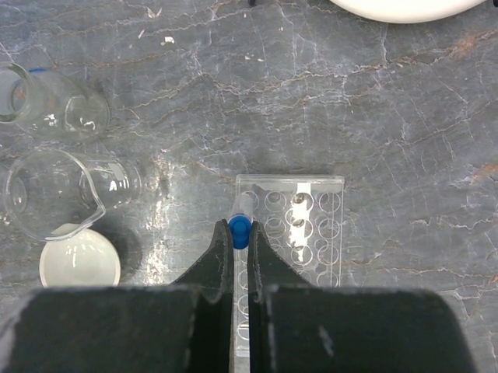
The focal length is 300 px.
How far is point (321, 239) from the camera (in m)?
0.246
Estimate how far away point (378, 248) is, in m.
0.245
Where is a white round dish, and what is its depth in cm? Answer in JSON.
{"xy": [83, 259], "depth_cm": 24.1}
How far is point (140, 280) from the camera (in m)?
0.256
